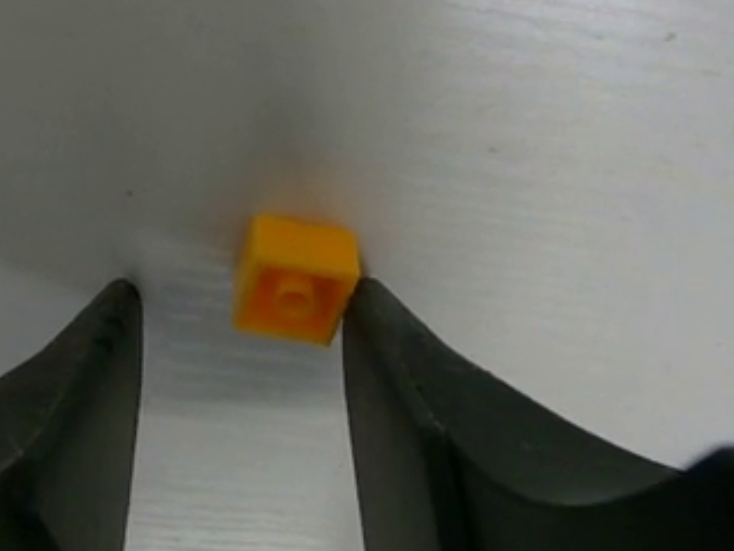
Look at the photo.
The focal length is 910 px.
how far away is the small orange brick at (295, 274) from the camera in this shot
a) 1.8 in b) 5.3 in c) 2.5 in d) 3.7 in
b
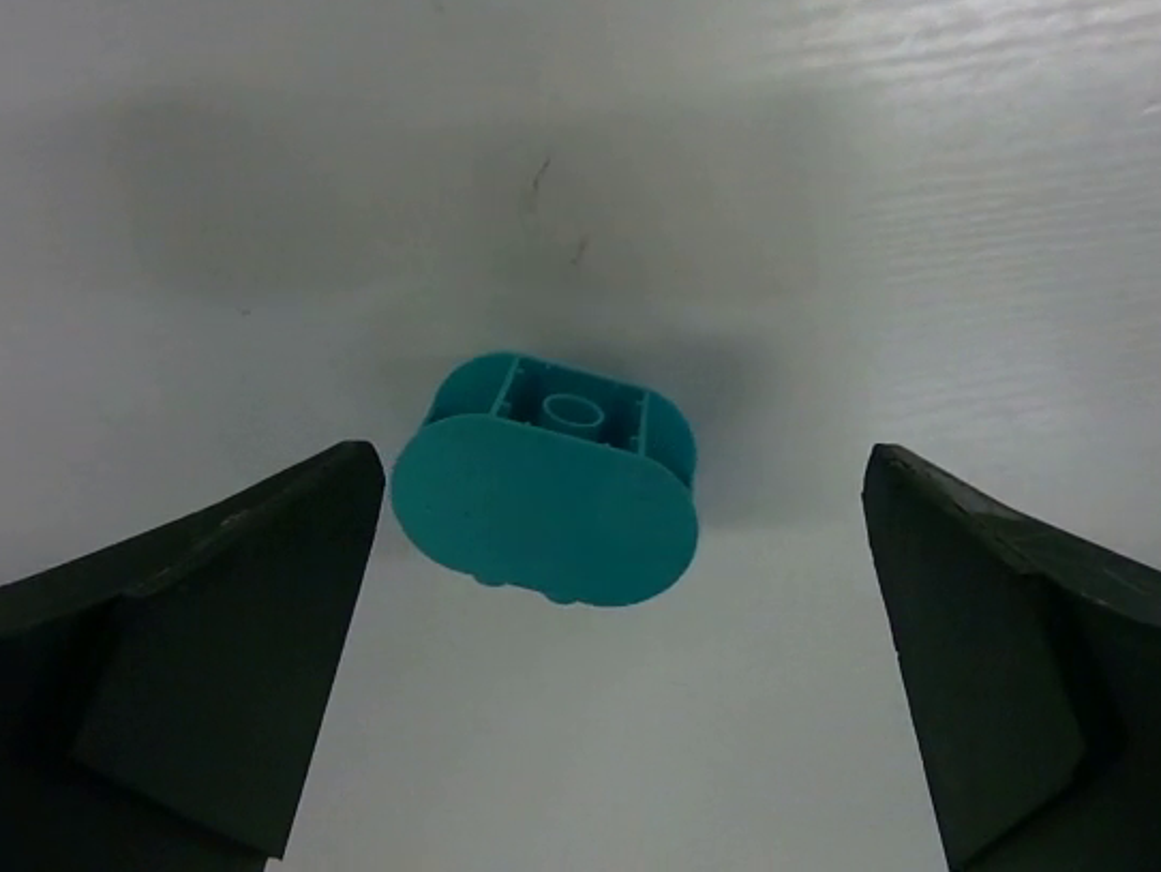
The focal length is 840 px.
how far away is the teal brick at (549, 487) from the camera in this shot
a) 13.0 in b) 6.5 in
b
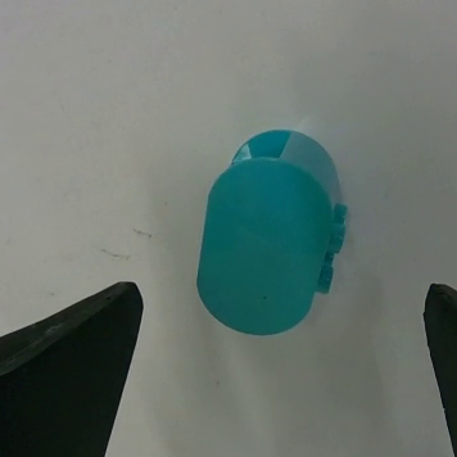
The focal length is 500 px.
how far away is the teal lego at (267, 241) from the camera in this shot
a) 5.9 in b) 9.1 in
a
